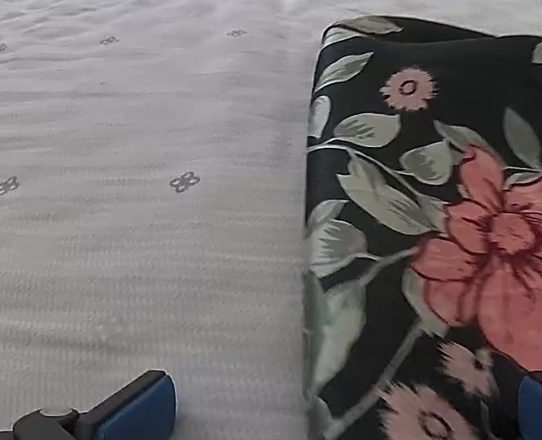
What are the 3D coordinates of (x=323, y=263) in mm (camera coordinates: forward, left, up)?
(203, -18, -15)

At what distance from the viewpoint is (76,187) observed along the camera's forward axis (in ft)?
0.90

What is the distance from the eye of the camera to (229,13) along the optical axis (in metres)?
0.44

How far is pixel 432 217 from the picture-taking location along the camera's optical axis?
0.728 ft

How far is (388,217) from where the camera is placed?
219mm

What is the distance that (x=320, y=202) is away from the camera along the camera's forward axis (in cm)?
22.7

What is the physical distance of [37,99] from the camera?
345mm

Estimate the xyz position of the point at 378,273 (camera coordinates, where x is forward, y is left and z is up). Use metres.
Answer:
(0.198, -0.036, -0.018)

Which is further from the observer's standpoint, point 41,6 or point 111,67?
point 41,6

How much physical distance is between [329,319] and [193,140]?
0.483 ft

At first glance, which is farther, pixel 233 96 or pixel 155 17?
pixel 155 17

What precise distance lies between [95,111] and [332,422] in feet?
0.78

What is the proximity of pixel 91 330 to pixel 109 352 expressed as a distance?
0.043ft

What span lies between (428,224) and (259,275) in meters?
0.07

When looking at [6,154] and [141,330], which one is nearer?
[141,330]

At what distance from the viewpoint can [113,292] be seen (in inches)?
8.77

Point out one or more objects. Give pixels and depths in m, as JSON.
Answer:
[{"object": "pale bed sheet", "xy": [33, 128], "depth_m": 0.319}]

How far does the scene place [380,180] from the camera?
9.24 inches
